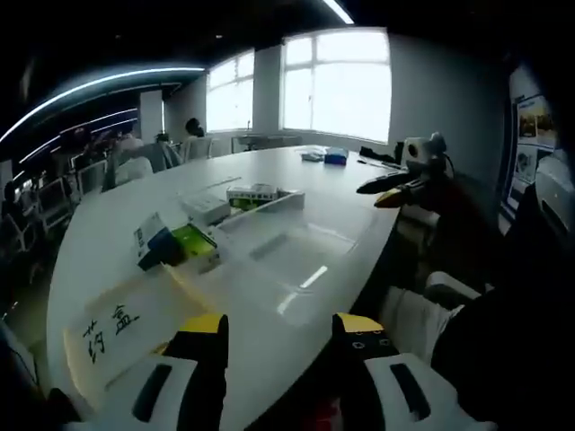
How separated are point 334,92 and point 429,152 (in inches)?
87.47

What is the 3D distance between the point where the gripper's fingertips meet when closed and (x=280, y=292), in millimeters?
126

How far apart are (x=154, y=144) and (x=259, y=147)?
6.243 feet

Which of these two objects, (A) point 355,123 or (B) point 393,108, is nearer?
(B) point 393,108

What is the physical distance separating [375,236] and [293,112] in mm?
2498

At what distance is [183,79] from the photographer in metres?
2.956

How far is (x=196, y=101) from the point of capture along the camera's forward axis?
10.619 ft

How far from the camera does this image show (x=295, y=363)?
0.157 meters

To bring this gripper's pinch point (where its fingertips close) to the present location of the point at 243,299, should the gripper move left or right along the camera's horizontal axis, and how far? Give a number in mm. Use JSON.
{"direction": "left", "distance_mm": 51}

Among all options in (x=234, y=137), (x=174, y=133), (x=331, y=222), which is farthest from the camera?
(x=174, y=133)

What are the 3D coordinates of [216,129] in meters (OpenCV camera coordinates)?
(-1.382, -1.981, 3.282)

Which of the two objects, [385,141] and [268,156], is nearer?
[268,156]

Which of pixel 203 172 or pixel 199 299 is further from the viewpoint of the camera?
pixel 203 172

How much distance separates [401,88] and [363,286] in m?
2.209

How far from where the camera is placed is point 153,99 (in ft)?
10.359

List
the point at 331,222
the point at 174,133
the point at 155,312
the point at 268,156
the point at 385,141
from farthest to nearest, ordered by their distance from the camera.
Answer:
the point at 174,133 → the point at 385,141 → the point at 268,156 → the point at 331,222 → the point at 155,312

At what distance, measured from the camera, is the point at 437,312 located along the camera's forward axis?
0.304m

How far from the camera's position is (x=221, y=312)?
209 mm

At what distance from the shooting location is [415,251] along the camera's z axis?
143.1cm

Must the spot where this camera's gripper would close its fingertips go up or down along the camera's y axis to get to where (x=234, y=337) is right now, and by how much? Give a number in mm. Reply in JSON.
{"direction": "down", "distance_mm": 71}

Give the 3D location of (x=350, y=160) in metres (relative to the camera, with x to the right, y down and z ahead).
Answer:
(0.471, -0.489, 1.251)

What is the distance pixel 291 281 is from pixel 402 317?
282mm

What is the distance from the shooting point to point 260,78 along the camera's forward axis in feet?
7.364

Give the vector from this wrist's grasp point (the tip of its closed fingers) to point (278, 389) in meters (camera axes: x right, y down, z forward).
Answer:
(-0.004, 0.102, 0.007)

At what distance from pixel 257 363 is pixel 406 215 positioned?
2379 millimetres

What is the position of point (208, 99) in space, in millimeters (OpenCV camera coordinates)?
(-1610, -2706, 3074)

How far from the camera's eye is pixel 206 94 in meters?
2.993
